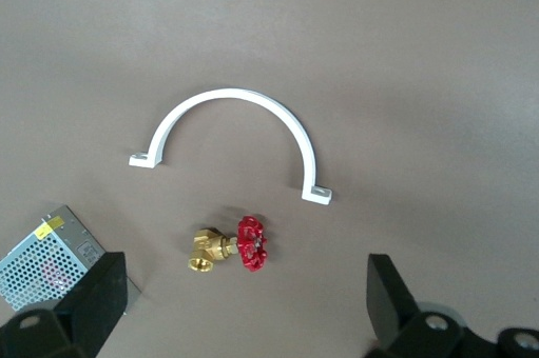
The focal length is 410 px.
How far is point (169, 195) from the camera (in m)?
0.43
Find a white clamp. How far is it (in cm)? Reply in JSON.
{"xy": [148, 159], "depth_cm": 39.7}
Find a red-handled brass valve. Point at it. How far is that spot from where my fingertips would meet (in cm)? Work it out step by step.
Where the fingertips would meet: pixel (246, 275), depth: about 16.4 cm
Red-handled brass valve: pixel (213, 245), depth: about 40.0 cm
Forward = object depth - fingertip depth = 40.0 - 16.4 = 23.6 cm
Right of the fingertips: about -4.7 cm
Down from the fingertips: about 6.0 cm
Distance = sqrt(forward^2 + right^2 + down^2) = sqrt(23.6^2 + (-4.7)^2 + 6.0^2) = 24.8 cm
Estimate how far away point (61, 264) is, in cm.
41.3
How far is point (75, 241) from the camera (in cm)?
42.1
